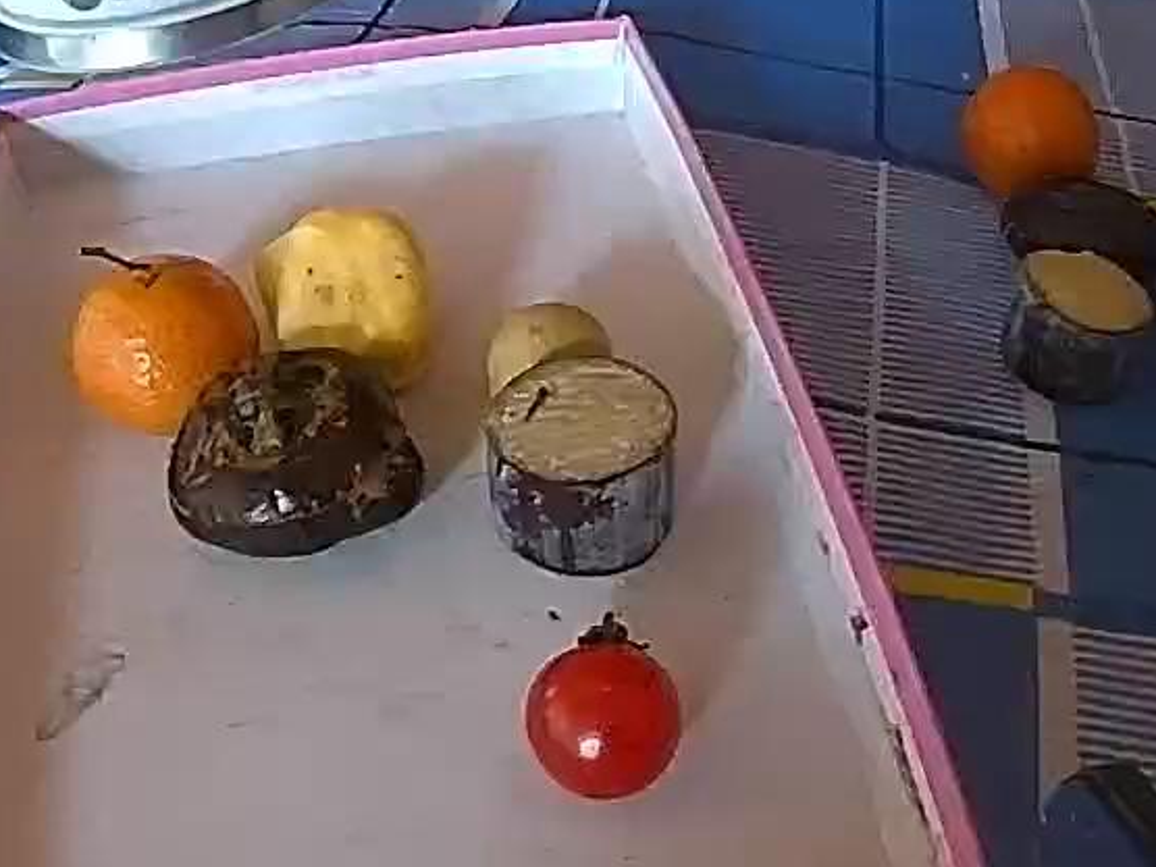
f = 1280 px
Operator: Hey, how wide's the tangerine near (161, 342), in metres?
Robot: 0.041 metres.
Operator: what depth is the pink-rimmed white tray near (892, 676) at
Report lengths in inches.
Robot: 7.8 inches.
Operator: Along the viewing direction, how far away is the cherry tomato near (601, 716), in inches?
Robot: 7.8 inches.
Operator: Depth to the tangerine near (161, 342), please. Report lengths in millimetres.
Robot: 265 millimetres.
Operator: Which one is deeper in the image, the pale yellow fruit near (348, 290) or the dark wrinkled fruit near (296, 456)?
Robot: The pale yellow fruit.
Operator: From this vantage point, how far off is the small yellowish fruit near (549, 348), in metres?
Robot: 0.264 metres.
